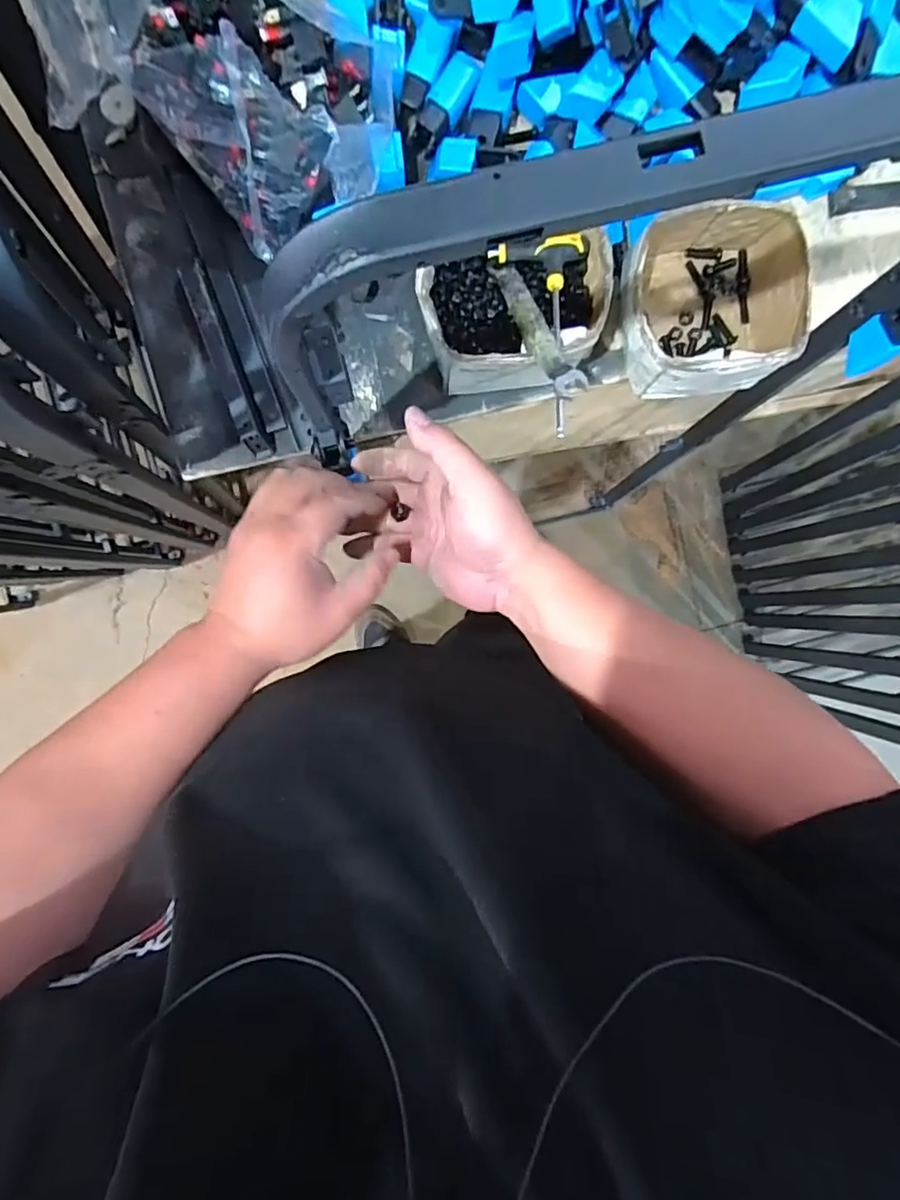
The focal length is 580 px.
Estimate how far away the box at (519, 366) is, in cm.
52.5
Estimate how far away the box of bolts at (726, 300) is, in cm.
54.0
